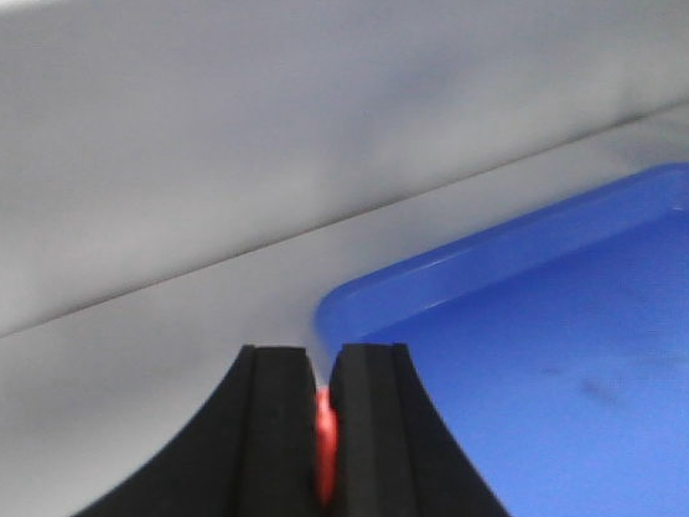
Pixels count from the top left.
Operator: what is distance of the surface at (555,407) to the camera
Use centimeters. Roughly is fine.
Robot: 34 cm
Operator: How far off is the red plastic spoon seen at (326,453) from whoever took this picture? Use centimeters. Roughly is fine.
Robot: 9 cm
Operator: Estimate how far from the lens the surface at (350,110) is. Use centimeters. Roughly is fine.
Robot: 51 cm
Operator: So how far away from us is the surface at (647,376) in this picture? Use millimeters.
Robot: 345 mm
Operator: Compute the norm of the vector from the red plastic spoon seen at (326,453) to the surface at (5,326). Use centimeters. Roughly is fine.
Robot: 47 cm
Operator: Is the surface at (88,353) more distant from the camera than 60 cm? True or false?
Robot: false
